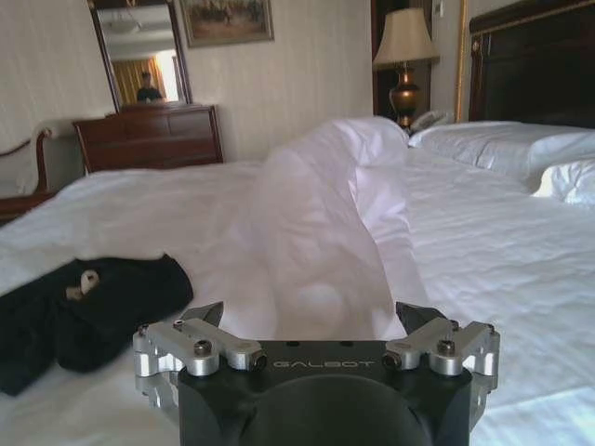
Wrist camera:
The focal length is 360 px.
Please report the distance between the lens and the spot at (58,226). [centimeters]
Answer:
100.7 cm
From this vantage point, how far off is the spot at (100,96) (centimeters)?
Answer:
326.7 cm
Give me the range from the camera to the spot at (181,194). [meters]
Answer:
1.213 m
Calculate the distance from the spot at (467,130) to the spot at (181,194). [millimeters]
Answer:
1241 mm
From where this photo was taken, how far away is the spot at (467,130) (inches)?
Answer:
62.8 in
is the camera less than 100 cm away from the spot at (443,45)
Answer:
Nope
